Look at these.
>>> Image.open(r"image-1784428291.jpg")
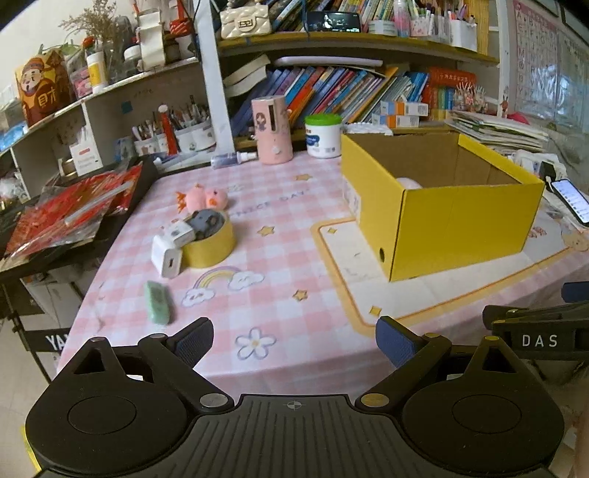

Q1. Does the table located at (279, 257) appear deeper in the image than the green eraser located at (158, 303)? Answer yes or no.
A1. yes

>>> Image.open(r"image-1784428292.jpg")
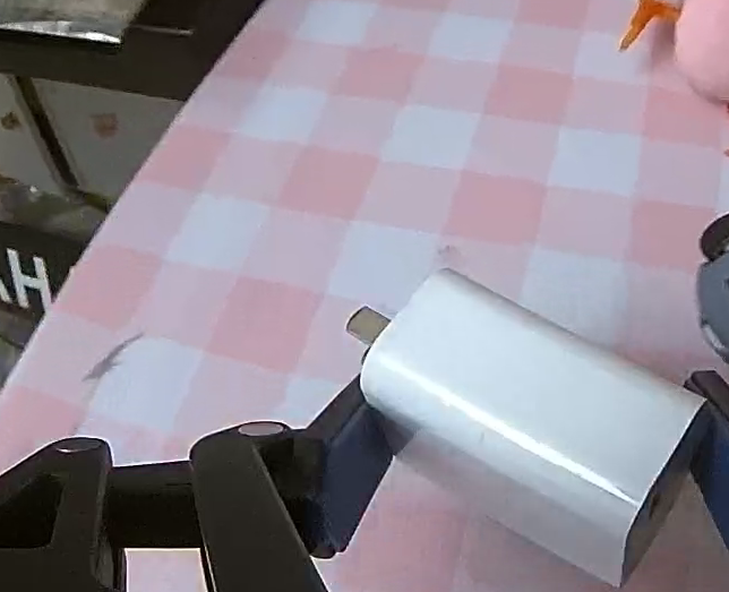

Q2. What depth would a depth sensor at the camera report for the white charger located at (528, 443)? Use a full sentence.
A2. The camera is separated from the white charger located at (528, 443) by 12.1 cm.

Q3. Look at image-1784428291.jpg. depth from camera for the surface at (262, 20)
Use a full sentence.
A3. The camera depth at the surface at (262, 20) is 48.5 cm.

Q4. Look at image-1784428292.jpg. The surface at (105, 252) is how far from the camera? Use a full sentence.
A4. The camera sees the surface at (105, 252) at a depth of 25.5 cm.

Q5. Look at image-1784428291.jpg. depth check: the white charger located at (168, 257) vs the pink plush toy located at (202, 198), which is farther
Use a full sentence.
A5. Of the white charger located at (168, 257) and the pink plush toy located at (202, 198), the one sitting further away is the pink plush toy.

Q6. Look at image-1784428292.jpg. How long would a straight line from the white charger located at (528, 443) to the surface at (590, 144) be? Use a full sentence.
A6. The 3D distance between the white charger located at (528, 443) and the surface at (590, 144) comes to 16.1 cm.

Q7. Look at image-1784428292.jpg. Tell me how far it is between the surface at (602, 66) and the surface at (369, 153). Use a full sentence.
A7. Measured in 3D, the distance from the surface at (602, 66) to the surface at (369, 153) is 8.9 cm.

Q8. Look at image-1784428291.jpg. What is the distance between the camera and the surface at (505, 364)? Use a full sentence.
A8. Relative to the camera, the surface at (505, 364) sits at a depth of 6.7 cm.

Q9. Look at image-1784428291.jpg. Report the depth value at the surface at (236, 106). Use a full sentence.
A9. From the lens, the surface at (236, 106) is about 70.1 cm away.

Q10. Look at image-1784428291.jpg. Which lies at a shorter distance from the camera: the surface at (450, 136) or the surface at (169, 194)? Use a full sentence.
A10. In the comparison between the surface at (450, 136) and the surface at (169, 194), the closer to the camera is the surface at (450, 136).

